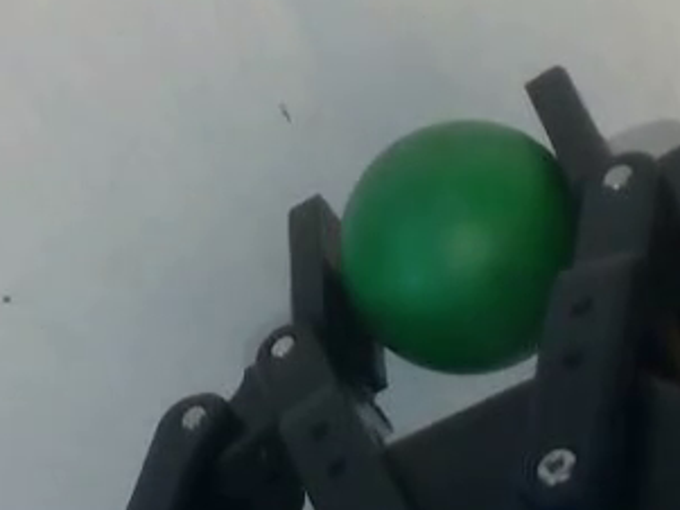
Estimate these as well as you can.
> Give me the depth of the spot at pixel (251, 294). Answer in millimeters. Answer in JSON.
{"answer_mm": 420}
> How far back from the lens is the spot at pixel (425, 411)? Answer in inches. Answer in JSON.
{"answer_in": 17.0}
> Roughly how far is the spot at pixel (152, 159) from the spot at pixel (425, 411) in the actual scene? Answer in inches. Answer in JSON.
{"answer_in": 4.6}
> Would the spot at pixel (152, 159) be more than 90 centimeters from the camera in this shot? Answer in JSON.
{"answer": false}
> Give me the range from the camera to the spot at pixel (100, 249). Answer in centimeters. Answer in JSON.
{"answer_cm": 41.9}
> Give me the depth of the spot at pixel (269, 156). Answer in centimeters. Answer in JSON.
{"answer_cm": 39.5}
